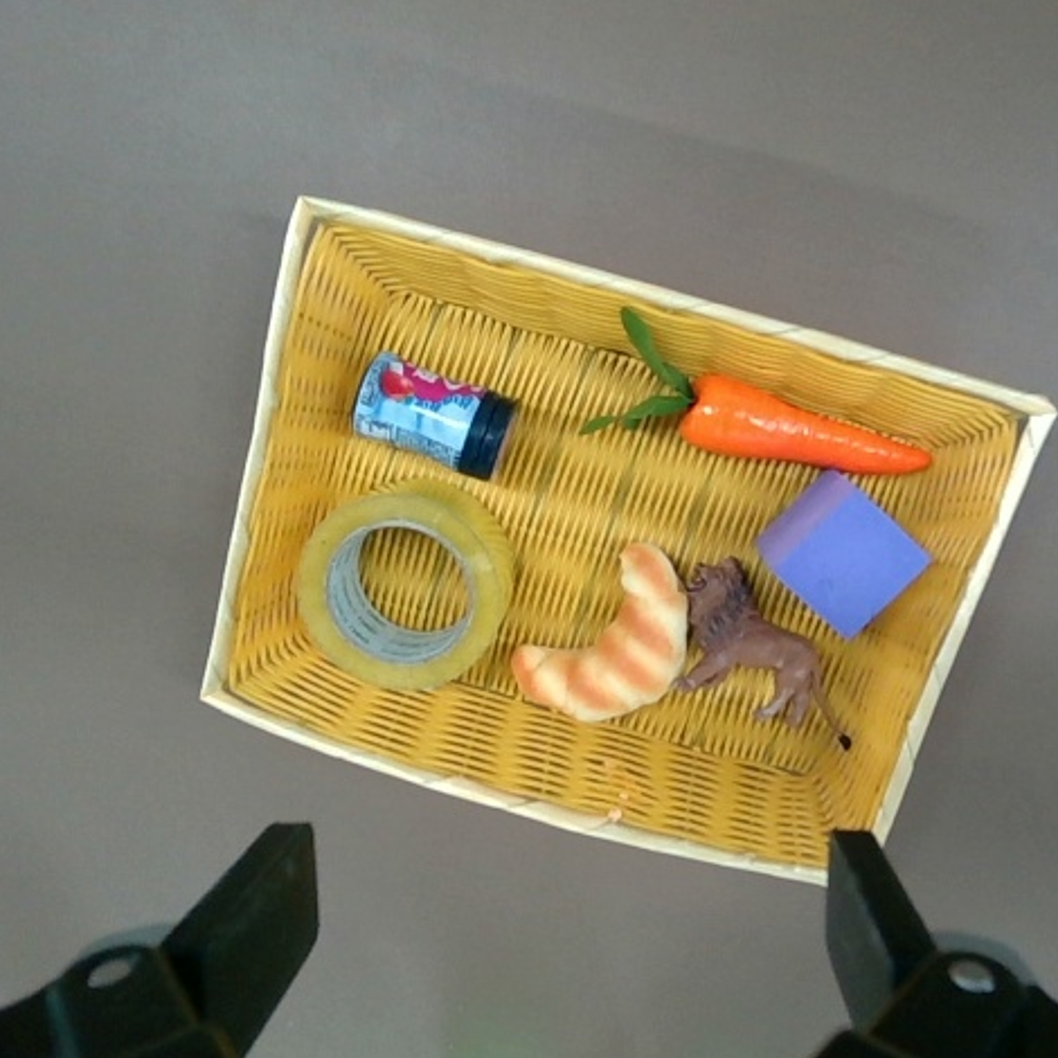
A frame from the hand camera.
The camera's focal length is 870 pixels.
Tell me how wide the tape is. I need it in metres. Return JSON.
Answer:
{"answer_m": 0.114}
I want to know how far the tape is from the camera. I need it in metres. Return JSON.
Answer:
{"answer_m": 0.483}
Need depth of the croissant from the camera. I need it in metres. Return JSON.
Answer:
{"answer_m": 0.494}
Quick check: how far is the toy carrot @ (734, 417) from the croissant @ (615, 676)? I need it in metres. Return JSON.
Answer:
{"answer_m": 0.159}
